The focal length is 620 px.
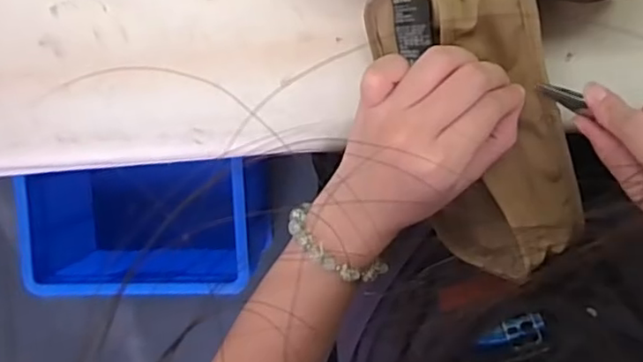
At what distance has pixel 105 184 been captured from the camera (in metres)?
1.111

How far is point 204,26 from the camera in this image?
40.5 cm

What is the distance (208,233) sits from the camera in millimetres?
1138

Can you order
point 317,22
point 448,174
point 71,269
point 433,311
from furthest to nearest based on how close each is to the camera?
point 71,269 > point 433,311 > point 317,22 > point 448,174

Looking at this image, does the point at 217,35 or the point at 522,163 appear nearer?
the point at 522,163

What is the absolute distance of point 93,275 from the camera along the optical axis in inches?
43.28

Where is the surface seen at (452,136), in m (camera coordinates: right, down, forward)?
(0.064, -0.022, 0.294)

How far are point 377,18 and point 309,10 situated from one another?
5.3 cm

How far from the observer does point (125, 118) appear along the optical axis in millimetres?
419

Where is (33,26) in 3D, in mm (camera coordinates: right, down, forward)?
(-182, -100, 422)

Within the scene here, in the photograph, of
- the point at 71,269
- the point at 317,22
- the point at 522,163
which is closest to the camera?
the point at 522,163

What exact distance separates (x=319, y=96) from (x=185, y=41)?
93 millimetres

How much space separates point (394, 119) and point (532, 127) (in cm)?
9.1

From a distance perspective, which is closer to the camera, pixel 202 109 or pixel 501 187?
pixel 501 187

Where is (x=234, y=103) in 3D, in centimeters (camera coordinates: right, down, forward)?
(-5.4, -5.0, 40.6)

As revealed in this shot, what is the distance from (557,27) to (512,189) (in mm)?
105

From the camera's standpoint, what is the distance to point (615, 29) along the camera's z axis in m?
0.362

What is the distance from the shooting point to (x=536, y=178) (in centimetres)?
35.5

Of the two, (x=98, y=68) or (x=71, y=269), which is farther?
(x=71, y=269)

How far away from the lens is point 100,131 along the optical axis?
0.423 meters

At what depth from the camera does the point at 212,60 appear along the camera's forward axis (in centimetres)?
40.6

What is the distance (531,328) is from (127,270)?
795 millimetres

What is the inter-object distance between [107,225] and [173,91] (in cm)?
75.6
